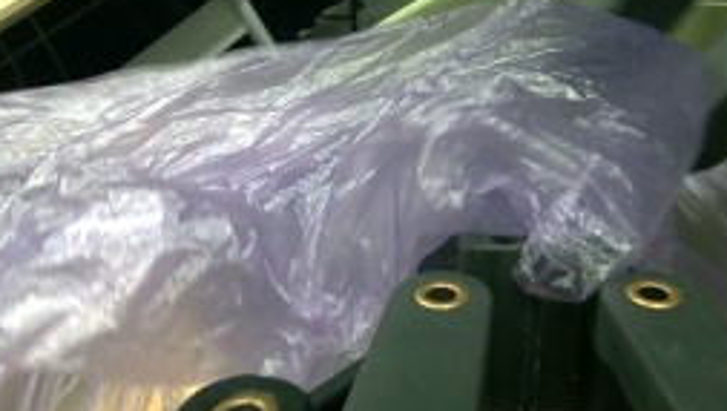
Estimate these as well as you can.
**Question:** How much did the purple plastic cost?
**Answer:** The photo can't show what the plastic cost.

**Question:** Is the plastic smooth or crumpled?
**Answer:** It is crumpled, with many wrinkles.

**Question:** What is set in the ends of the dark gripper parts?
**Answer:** Brass-coloured rings.

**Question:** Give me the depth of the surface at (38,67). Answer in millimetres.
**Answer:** 1871 millimetres

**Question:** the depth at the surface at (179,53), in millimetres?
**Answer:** 2033 millimetres

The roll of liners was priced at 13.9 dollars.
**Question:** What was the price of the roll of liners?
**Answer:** The roll of liners was priced at 13.9 dollars.

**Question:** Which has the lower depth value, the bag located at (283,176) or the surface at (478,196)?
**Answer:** the surface at (478,196)

